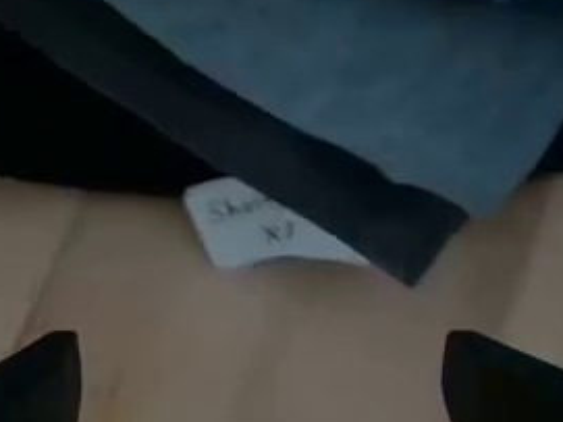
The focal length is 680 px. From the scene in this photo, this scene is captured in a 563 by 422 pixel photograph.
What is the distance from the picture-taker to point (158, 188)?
0.206 metres

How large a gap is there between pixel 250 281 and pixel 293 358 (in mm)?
27

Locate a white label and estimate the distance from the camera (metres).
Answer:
(254, 227), 0.207 metres

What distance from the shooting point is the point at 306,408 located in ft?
0.670

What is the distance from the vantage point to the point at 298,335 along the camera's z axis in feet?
0.683

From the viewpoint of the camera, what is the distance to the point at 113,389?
19.3 centimetres

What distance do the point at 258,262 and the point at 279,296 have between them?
12 mm

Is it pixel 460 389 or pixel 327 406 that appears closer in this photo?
pixel 460 389

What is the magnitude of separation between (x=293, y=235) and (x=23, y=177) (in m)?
0.085

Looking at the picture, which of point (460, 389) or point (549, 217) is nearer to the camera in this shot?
point (460, 389)

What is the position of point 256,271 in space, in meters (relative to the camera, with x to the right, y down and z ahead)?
(-0.008, 0.019, 0.210)

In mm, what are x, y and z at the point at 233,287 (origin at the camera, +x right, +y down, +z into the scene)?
(-15, 24, 207)

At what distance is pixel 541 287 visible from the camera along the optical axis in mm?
228

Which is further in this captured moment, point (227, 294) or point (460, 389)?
point (227, 294)

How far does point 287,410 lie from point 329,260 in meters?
0.048

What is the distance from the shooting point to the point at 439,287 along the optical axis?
0.221 metres

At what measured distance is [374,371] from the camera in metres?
0.211

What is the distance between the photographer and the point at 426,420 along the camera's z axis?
211mm
